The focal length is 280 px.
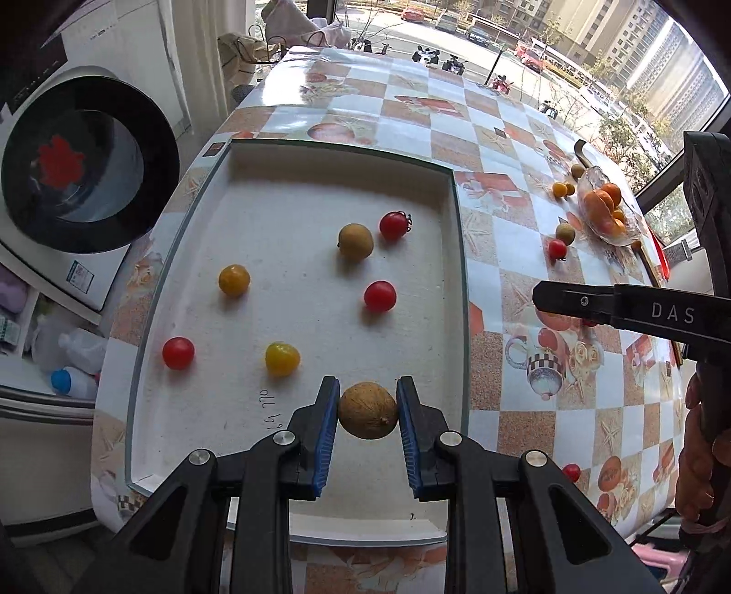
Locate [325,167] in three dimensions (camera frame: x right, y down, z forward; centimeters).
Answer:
(-4.0, -13.4, 23.6)

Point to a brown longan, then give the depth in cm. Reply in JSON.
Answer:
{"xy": [368, 410], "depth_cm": 10.0}

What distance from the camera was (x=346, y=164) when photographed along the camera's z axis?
0.762ft

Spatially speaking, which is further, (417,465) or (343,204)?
(343,204)

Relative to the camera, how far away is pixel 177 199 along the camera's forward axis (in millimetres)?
216

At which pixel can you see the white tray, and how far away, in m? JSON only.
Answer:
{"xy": [291, 154], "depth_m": 0.222}

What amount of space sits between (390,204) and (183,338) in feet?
0.661

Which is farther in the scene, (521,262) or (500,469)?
(521,262)

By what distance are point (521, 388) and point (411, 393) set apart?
0.157 m

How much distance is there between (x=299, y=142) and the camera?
0.214 m

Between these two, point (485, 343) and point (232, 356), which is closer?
point (232, 356)

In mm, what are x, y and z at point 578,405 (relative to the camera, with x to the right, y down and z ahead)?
(204, 90, 207)

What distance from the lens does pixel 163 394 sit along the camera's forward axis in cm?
15.8

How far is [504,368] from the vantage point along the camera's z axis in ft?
0.682

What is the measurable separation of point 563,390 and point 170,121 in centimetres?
156.2

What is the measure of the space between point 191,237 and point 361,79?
36.3cm

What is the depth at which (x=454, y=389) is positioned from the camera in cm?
17.5

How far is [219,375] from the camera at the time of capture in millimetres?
170

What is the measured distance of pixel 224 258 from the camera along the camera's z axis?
0.654 ft
